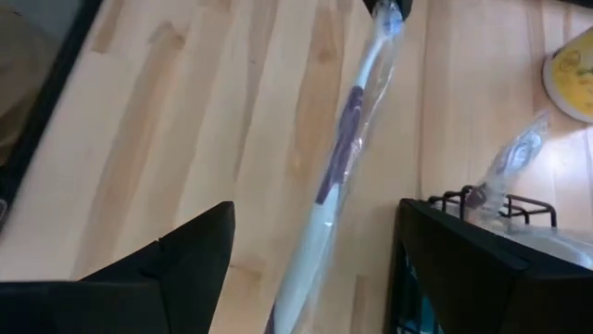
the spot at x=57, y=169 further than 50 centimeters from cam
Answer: nope
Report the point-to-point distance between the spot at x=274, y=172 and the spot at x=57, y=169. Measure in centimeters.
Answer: 20.4 centimeters
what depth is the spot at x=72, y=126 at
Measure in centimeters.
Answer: 29.1 centimeters
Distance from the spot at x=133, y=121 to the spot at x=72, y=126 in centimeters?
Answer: 5.7 centimeters
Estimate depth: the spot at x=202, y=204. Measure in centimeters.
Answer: 28.8 centimeters
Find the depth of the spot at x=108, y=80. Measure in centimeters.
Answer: 30.7 centimeters
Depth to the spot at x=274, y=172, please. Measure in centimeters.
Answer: 30.5 centimeters
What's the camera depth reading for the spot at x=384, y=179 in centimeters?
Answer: 31.8 centimeters
